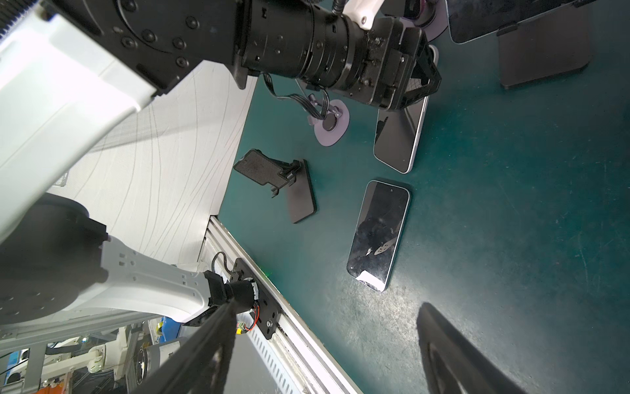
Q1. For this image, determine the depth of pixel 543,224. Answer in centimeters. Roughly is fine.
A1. 22 centimeters

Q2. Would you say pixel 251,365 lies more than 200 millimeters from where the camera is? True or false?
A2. True

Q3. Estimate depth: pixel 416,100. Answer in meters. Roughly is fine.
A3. 0.23 meters

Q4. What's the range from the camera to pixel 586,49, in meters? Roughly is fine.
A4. 0.22 meters

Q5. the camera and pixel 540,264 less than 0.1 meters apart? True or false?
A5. False

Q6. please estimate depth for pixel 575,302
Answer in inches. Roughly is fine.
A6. 8 inches

